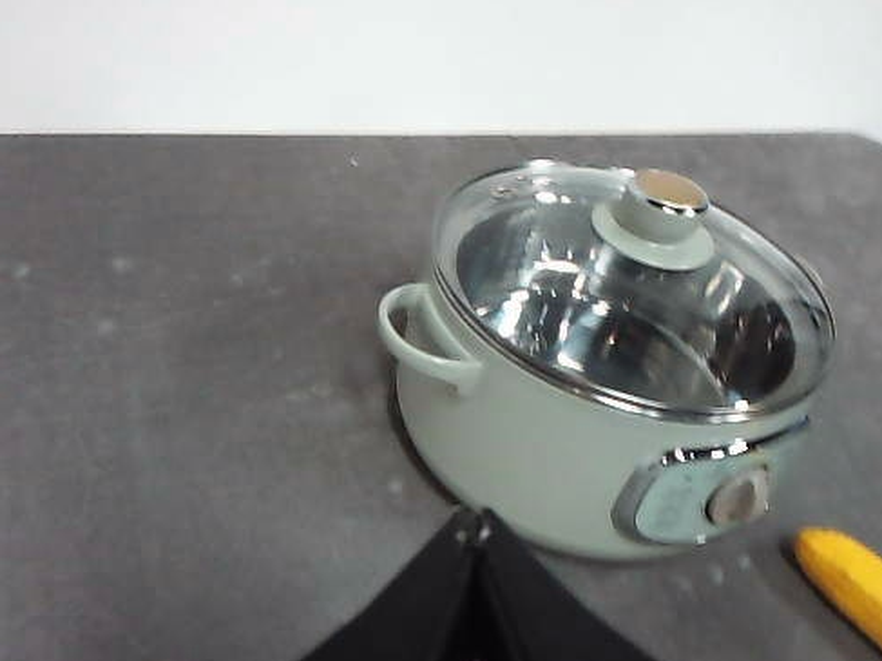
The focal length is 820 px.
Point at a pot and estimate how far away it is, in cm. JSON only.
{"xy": [607, 401], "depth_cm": 38.7}
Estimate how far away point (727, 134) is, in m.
1.01
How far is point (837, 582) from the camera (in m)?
0.48
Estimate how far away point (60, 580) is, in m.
0.41
